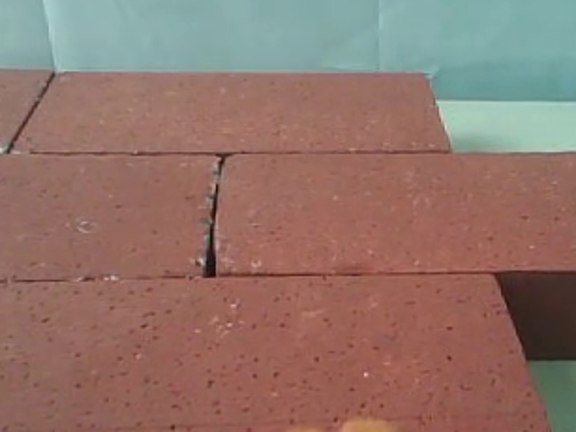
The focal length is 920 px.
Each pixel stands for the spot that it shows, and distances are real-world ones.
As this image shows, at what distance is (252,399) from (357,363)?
43 millimetres

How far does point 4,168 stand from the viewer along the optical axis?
48.3 centimetres

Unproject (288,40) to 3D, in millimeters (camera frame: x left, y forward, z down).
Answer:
(0, 697, -131)

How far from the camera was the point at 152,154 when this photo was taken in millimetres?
496

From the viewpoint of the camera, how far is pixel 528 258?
0.403 metres

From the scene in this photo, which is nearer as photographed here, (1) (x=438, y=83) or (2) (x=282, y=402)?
(2) (x=282, y=402)

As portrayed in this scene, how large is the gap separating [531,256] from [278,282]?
113mm

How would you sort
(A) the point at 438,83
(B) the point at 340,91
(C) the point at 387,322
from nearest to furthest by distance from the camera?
(C) the point at 387,322 < (B) the point at 340,91 < (A) the point at 438,83

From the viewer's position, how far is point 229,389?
1.083ft

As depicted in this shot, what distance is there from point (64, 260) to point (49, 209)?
46mm

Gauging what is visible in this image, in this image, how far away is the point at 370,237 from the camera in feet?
1.374

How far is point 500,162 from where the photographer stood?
0.485m

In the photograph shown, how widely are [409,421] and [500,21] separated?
437 mm

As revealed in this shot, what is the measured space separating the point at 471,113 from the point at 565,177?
205mm

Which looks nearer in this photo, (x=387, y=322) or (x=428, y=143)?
(x=387, y=322)

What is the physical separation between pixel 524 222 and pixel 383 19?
297 mm

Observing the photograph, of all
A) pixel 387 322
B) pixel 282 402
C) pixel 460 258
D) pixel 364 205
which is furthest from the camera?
pixel 364 205

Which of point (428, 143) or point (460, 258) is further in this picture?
point (428, 143)

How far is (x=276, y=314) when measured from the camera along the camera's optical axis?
1.211 ft

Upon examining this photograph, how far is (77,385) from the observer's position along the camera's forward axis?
13.15 inches

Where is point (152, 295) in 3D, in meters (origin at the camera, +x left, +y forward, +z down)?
(0.055, 0.382, 0.033)

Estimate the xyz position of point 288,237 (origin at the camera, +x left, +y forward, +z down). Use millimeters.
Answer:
(0, 420, 10)

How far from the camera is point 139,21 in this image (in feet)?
2.297
